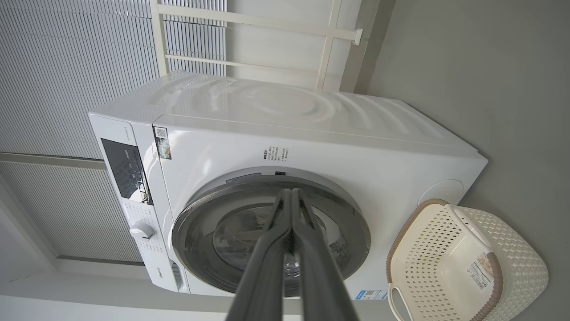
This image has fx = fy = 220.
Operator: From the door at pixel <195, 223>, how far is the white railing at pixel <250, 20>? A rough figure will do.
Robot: 101 cm
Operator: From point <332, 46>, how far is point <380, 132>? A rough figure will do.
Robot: 86 cm
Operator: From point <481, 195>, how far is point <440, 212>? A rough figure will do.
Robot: 10 cm
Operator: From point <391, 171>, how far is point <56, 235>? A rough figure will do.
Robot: 246 cm
